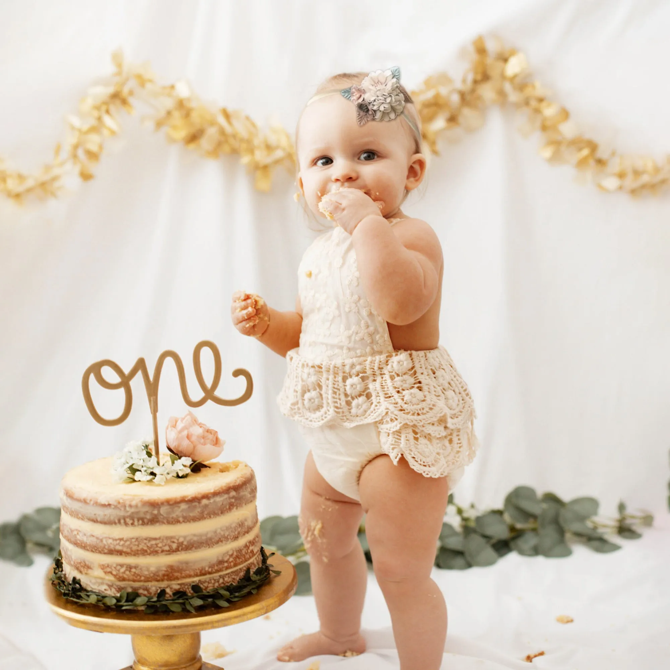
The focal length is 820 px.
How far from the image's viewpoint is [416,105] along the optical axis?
225cm

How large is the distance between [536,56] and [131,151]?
1141mm

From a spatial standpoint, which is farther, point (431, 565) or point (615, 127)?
point (615, 127)

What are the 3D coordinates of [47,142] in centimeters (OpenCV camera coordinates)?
(-78, -52, 221)

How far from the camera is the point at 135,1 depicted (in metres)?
2.20

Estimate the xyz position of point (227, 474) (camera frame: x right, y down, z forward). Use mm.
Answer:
(-181, 237, 1386)

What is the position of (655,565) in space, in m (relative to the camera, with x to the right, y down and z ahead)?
(0.83, 0.60, 2.11)

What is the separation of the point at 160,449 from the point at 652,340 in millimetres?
1447

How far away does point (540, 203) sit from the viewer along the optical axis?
91.0 inches

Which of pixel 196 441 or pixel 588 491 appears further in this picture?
pixel 588 491

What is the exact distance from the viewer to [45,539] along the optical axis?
2160 millimetres

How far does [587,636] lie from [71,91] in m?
1.87

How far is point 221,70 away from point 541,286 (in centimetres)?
108

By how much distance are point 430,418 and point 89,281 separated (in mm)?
1266

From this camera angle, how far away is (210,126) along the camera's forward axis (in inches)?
86.8

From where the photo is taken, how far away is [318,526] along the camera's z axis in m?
1.60

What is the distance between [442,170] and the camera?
232cm

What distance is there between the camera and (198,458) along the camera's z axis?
1.42 m

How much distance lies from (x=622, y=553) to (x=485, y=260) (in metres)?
0.88

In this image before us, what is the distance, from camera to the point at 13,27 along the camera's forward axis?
2156 mm
